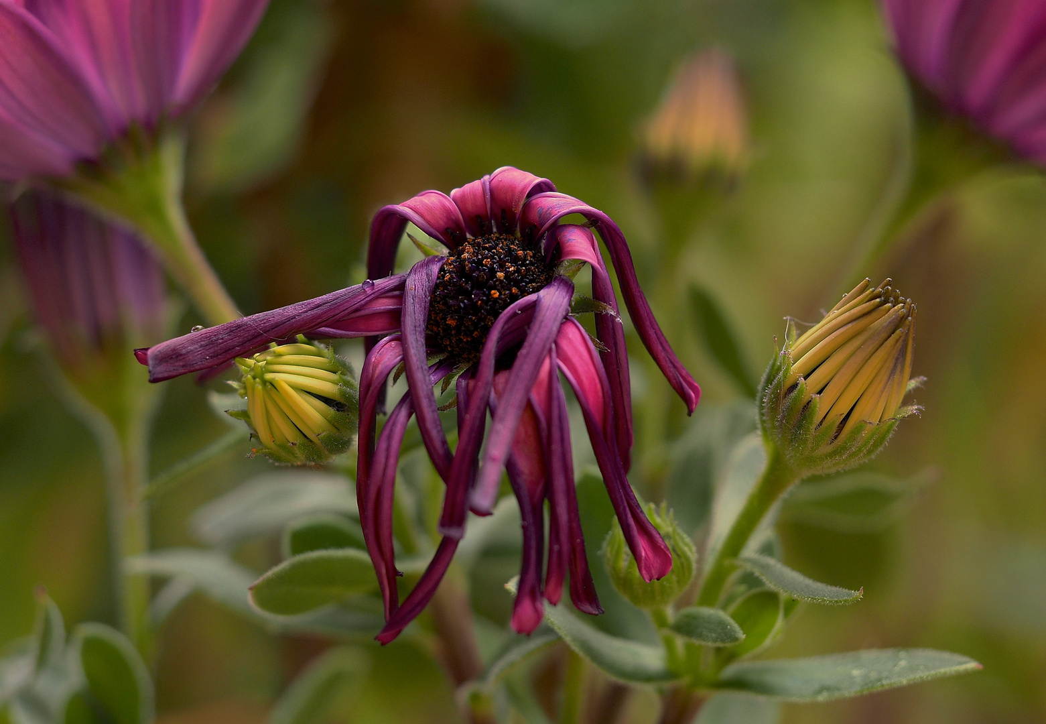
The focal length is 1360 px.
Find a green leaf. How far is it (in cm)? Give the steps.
Location: (842, 674)
Edge pixels: (717, 684), (978, 664)
Size in the image = √((978 - 717)² + (684 - 664)²) = 262 px
Actual size ≈ 2.7 cm
Depth = focal length · actual size / size in the image = 1360 · 2.7 / 262 = 14.0 cm
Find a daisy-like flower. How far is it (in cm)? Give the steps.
Location: (490, 373)
Edge pixels: (380, 209), (598, 611)
Size in the image = √((598 - 380)² + (611 - 209)²) = 457 px
Actual size ≈ 4.0 cm
Depth = focal length · actual size / size in the image = 1360 · 4.0 / 457 = 11.9 cm
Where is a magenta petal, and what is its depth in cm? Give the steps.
Location: (608, 453)
Edge pixels: (564, 324), (656, 578)
Size in the image = √((656 - 564)² + (578 - 324)²) = 270 px
Actual size ≈ 2.3 cm
Depth = focal length · actual size / size in the image = 1360 · 2.3 / 270 = 11.6 cm
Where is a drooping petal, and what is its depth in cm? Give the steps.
Location: (262, 328)
Edge pixels: (149, 367), (404, 281)
Size in the image = √((404 - 149)² + (367 - 281)²) = 269 px
Actual size ≈ 2.4 cm
Depth = focal length · actual size / size in the image = 1360 · 2.4 / 269 = 12.1 cm
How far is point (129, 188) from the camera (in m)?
0.172
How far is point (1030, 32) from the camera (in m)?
0.154
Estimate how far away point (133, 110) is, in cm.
16.3
